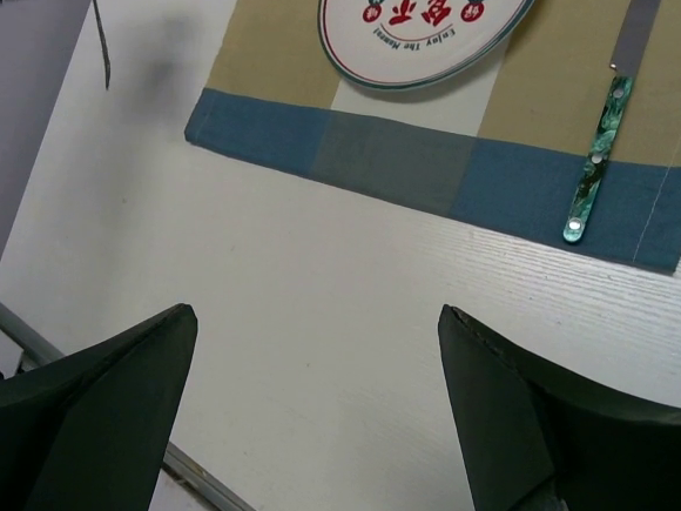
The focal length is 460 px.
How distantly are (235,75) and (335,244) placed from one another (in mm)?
239

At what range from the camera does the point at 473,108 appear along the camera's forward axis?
36.0 centimetres

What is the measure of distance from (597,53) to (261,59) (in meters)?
0.317

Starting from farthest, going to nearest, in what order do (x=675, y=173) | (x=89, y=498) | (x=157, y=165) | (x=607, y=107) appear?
(x=157, y=165)
(x=607, y=107)
(x=675, y=173)
(x=89, y=498)

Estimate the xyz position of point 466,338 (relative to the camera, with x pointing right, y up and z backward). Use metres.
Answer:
(0.033, -0.022, -0.120)

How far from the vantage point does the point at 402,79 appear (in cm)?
38.8

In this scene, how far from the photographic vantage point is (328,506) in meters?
0.359

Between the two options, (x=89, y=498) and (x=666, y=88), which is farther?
(x=666, y=88)

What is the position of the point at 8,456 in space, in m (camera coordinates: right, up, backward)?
(-0.047, -0.028, -0.063)

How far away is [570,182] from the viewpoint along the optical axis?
316mm

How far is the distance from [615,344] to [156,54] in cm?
59.5

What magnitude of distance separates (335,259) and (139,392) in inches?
11.72

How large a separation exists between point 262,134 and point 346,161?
109mm

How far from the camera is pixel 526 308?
12.41 inches

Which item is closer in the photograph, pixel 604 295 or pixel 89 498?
pixel 89 498

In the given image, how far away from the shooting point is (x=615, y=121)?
30.5cm

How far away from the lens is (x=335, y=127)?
422 millimetres

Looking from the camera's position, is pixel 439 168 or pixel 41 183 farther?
pixel 41 183

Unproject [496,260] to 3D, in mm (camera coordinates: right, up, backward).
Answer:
(112, -3, -332)

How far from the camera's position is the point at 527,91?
34.1cm

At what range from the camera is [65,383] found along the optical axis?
0.264 ft

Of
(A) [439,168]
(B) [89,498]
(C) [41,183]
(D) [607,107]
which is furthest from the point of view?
(C) [41,183]
